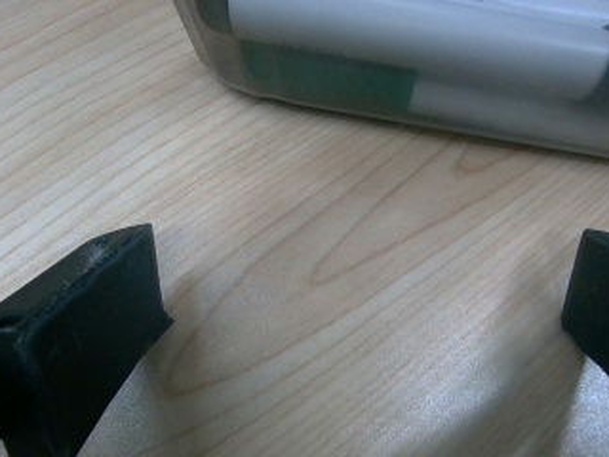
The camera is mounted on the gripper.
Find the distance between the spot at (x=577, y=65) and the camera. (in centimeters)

~8.5 cm.

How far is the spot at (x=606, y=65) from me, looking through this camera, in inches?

~3.3 in.

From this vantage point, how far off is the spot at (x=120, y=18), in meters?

~0.142 m.

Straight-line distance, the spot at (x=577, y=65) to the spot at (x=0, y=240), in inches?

~5.7 in.

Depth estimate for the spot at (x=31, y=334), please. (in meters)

~0.054 m.

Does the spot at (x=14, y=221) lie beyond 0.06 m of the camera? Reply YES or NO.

YES.

